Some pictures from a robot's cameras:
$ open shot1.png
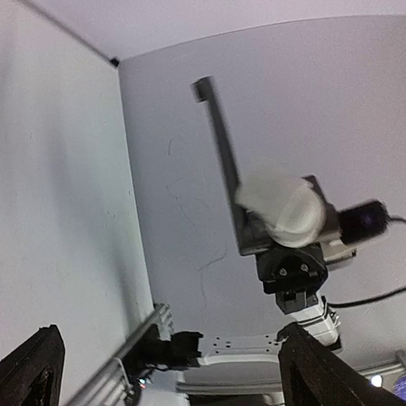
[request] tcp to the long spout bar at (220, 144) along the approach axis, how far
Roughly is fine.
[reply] Approx. 19 cm
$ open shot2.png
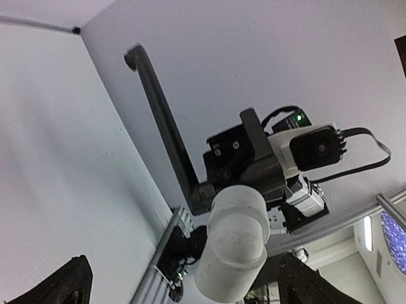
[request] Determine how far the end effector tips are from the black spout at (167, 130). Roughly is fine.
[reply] Approx. 14 cm
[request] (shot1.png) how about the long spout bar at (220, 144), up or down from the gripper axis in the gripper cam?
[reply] Up
